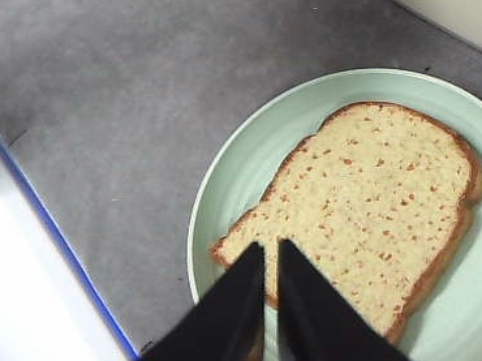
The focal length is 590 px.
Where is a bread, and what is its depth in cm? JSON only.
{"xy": [375, 193], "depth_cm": 32.7}
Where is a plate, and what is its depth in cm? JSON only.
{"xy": [480, 308], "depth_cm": 30.1}
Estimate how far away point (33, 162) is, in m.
0.467
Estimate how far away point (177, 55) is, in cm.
47.2
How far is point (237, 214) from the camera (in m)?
0.365
